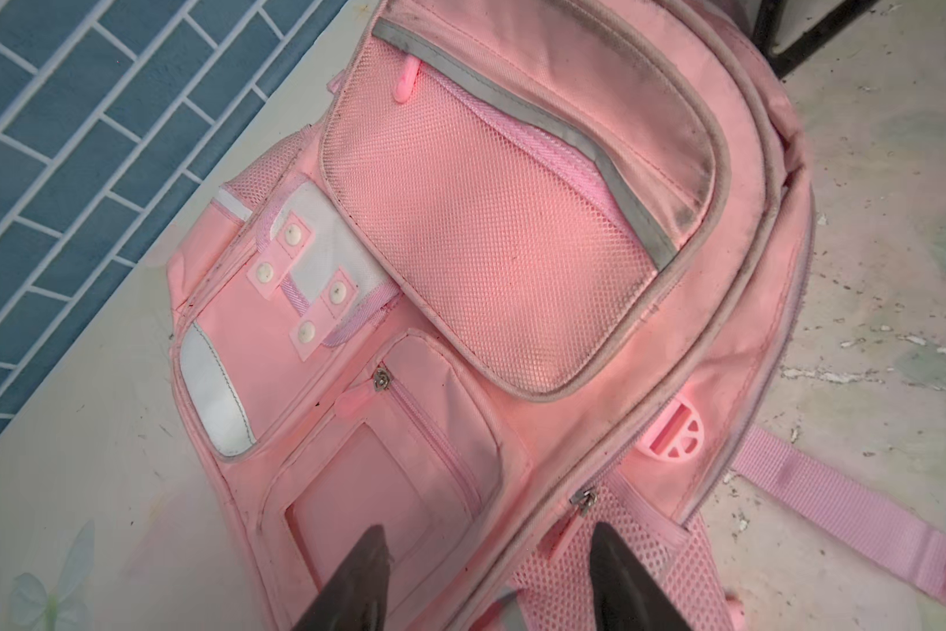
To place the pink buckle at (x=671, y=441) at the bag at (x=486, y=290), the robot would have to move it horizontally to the left in the image.
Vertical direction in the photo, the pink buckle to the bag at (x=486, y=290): up.
